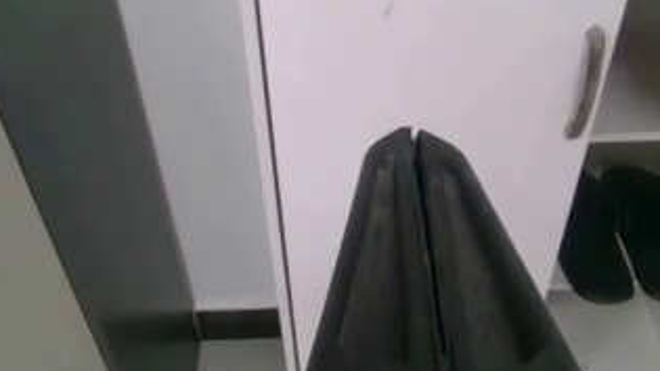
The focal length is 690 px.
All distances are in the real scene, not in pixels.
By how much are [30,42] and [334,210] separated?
26.9 cm

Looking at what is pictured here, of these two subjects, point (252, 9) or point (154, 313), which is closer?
point (252, 9)

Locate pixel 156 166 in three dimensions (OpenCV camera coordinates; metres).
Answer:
(-0.215, -0.023, 0.860)

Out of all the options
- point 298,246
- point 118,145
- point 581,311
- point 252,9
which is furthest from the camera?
point 581,311

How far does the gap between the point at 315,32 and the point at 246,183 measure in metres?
0.451

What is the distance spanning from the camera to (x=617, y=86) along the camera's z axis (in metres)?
0.624

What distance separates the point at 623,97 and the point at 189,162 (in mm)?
517

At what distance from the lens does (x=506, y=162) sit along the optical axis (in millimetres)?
526

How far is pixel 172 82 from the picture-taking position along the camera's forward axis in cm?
79.2

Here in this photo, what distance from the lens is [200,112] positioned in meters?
0.819

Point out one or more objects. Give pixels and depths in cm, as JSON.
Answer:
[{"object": "closed door", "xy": [422, 47], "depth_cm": 46.2}]

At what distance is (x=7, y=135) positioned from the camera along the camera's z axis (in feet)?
1.678

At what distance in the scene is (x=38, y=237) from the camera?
0.578 meters

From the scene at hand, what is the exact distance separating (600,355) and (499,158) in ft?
1.567

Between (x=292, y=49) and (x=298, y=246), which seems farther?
(x=298, y=246)

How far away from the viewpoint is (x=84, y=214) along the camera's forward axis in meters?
0.636

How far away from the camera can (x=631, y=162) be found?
32.39 inches

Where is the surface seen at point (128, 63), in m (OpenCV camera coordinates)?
(-0.223, -0.135, 0.768)
